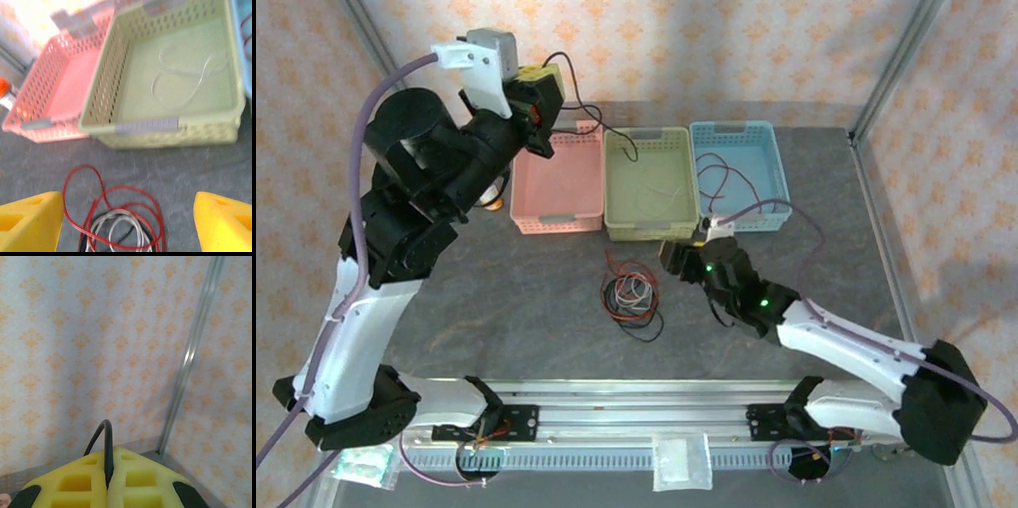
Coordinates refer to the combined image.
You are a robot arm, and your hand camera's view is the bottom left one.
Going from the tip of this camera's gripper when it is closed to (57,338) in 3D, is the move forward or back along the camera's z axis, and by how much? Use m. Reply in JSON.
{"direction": "forward", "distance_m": 0.472}

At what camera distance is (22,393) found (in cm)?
56.7

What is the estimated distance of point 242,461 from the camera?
2.509 feet

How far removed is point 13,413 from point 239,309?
31.97 inches

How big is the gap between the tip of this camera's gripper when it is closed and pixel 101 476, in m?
0.03

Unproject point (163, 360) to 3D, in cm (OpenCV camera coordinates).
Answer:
(15.0, -8.6, 84.7)

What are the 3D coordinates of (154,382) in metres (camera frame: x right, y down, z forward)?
(0.115, 0.003, 0.866)

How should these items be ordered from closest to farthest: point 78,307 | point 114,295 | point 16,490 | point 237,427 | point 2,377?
point 2,377, point 78,307, point 114,295, point 16,490, point 237,427

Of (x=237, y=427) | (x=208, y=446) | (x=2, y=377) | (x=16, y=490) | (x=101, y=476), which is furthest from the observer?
(x=208, y=446)

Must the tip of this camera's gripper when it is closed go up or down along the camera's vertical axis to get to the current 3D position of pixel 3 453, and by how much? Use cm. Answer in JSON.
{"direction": "down", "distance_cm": 18.6}

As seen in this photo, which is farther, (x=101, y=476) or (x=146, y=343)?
(x=146, y=343)

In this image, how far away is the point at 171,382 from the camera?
0.93m

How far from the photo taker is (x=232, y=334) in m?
0.77

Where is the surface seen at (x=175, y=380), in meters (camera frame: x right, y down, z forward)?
(0.220, -0.006, 0.944)

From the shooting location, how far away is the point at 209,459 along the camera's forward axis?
87.0 cm

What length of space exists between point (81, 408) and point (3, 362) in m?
0.30

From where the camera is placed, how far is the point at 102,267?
0.56 metres

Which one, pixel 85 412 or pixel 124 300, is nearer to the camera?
pixel 124 300

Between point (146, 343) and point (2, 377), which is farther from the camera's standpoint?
point (146, 343)

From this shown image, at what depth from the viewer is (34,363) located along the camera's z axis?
55.5cm

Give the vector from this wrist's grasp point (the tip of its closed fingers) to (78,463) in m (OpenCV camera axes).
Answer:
(-0.011, -0.005, -0.019)

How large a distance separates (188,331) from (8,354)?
67.7 cm

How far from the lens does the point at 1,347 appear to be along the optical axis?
0.49 m

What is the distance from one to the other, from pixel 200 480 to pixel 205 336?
60.8cm

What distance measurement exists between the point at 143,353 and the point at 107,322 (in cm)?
19.8

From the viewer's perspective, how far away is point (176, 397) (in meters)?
0.95

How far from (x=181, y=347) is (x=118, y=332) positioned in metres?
0.33
